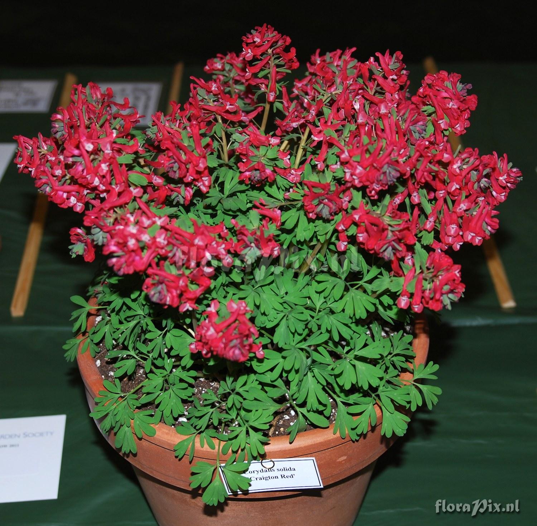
(1) how wide would u say the red flower @ (227, 333) is
Reply in plain English.
Solution: In reality, the red flower @ (227, 333) is 1.5 inches wide.
(2) What's the minimum gripper opening that fits around the clay pot rim @ (275, 443)? Reply in plain English.
Solution: The estimated width of the clay pot rim @ (275, 443) is 9.0 inches.
(3) What's the real length of the white card @ (281, 475), longest dimension? Reply in plain English.
Solution: At full length, the white card @ (281, 475) measures close to 2.7 inches.
